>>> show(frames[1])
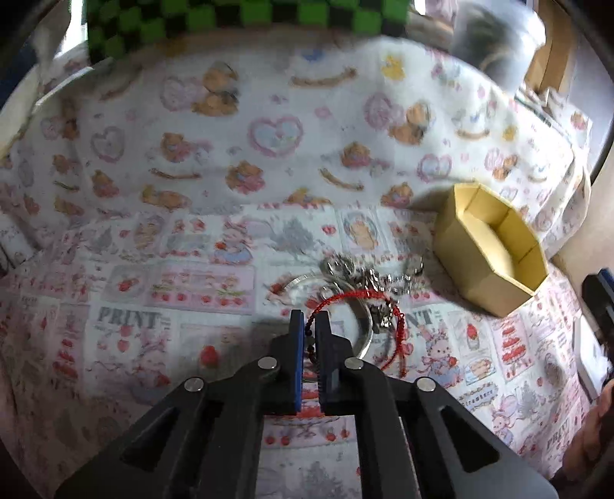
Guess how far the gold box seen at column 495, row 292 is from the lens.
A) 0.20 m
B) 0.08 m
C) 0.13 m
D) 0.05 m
C
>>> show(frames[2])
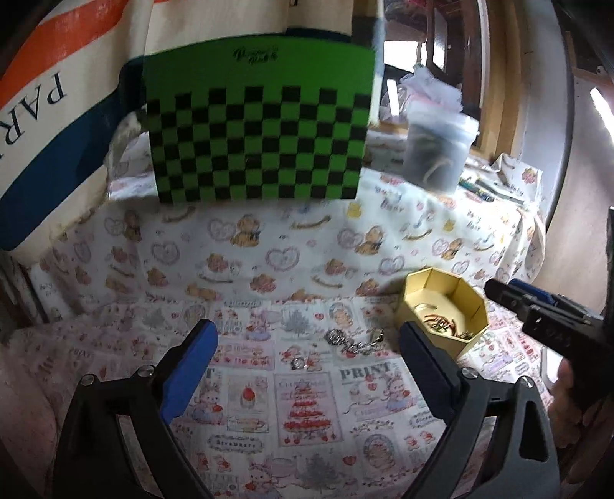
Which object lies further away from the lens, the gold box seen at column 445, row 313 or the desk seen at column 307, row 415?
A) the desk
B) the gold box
B
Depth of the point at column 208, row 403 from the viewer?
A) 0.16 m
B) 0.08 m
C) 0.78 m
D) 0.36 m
A
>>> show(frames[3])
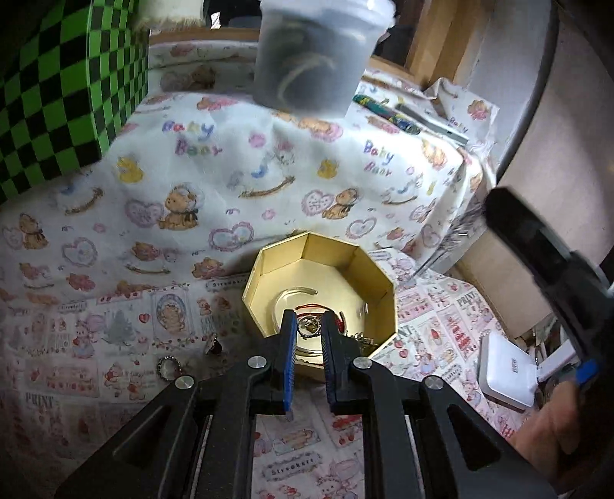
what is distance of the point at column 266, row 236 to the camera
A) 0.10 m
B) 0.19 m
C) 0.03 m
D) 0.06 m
B
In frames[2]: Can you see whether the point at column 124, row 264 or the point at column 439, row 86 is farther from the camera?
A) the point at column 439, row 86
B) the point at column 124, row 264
A
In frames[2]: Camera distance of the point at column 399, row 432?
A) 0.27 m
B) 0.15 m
B
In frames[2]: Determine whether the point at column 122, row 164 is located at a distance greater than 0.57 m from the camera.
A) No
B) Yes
A
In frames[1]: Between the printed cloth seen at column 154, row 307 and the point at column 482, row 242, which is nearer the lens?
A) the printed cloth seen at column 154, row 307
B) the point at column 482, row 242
A
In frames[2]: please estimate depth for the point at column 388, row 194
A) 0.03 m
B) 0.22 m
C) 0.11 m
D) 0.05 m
B
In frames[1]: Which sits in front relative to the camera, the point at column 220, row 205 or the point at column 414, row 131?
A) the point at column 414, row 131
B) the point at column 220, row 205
A
